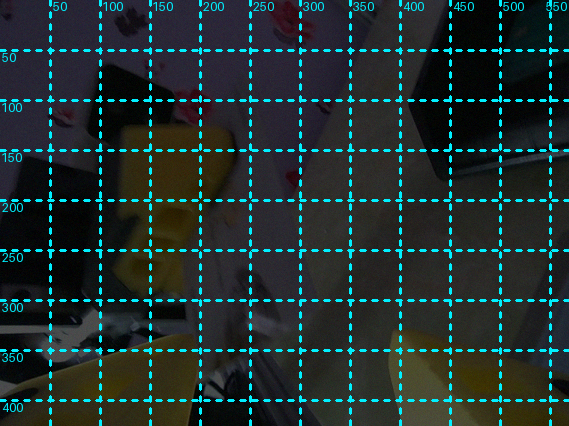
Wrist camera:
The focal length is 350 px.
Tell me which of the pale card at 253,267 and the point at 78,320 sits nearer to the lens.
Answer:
pale card at 253,267
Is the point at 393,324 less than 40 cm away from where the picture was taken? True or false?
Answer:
true
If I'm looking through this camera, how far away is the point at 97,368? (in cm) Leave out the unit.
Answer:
7.2
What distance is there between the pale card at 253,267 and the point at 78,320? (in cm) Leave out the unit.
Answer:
9.2
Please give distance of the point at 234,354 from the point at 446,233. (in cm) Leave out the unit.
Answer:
23.6
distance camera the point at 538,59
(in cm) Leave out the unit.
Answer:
26.0
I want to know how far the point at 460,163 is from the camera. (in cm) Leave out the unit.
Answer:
25.1
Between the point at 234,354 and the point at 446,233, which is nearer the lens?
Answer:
point at 234,354
